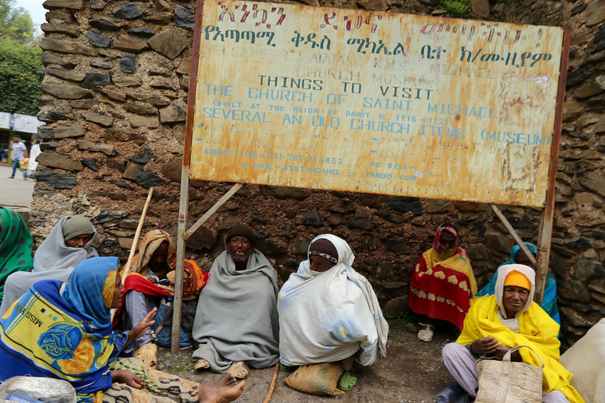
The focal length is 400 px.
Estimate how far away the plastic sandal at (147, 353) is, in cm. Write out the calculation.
Opposite edges: (149, 342), (149, 366)
Actual size ~ 17.3 cm
Apparent size = 366 - 342 = 24 px
Depth = focal length * actual size / apparent size = 400 * 17.3 / 24 = 288.3 cm
